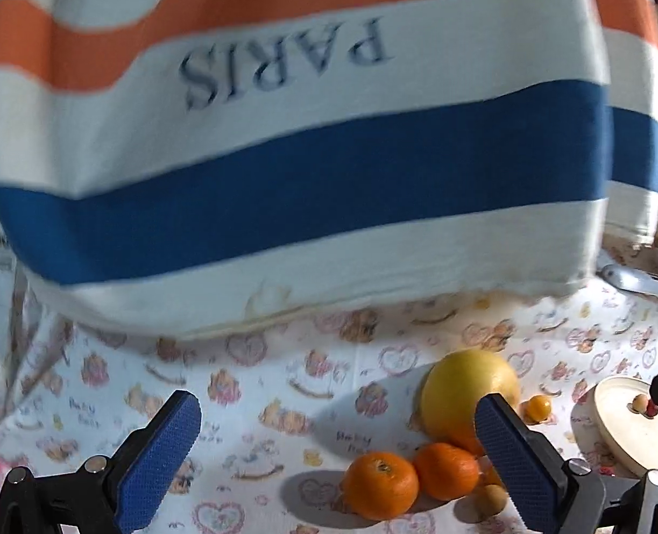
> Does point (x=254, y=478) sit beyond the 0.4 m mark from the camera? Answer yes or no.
no
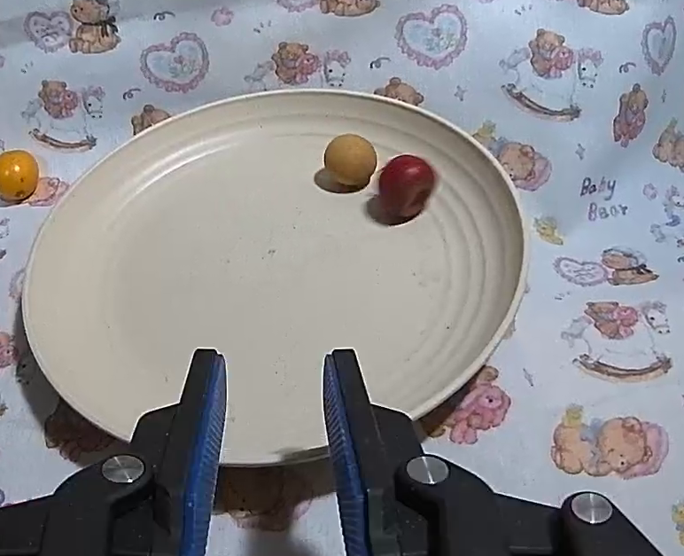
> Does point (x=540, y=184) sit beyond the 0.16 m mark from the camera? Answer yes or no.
yes
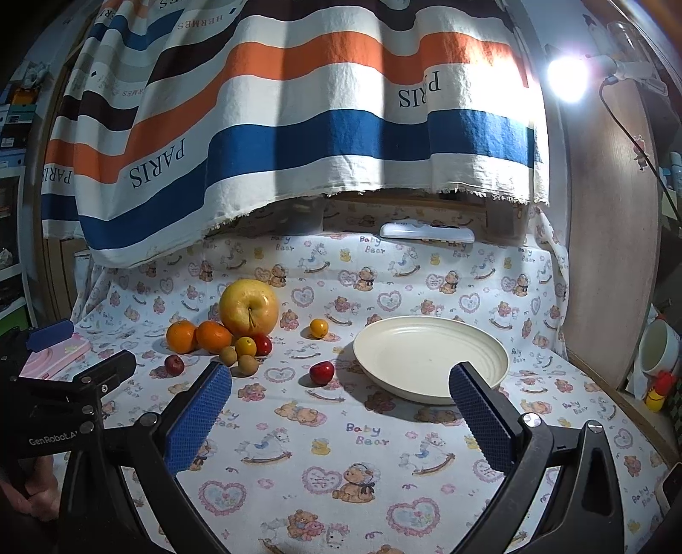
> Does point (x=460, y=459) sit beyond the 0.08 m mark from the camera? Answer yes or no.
yes
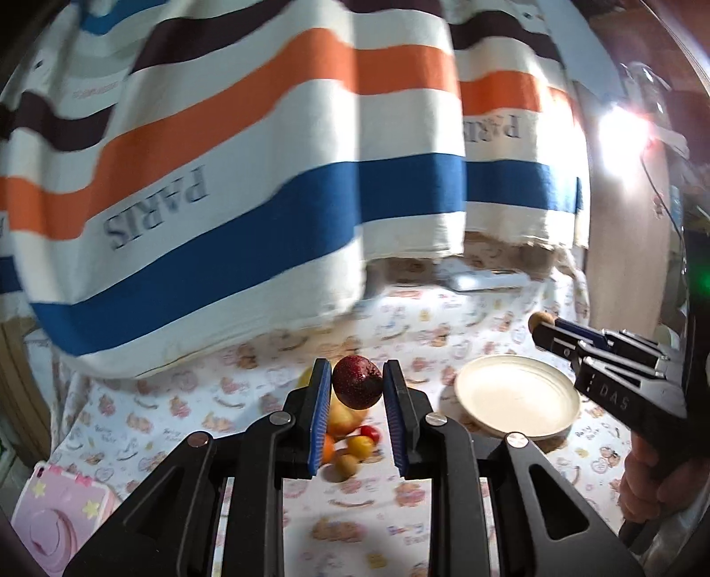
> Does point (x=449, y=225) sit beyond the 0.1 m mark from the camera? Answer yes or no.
yes
